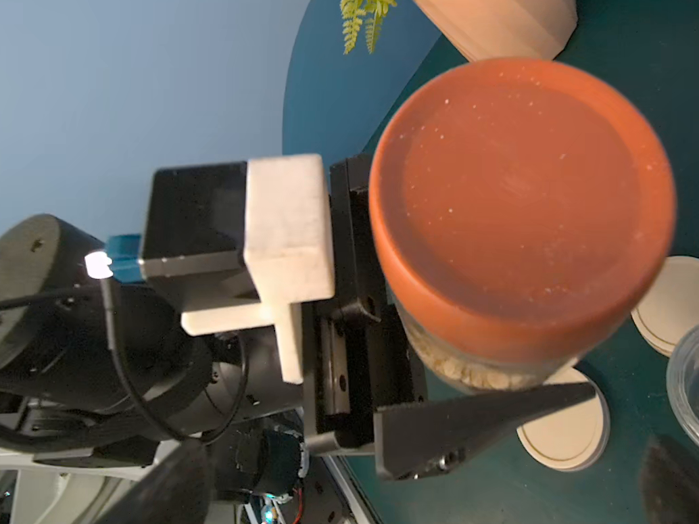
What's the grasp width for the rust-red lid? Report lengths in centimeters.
6.5
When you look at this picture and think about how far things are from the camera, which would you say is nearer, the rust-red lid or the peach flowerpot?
rust-red lid
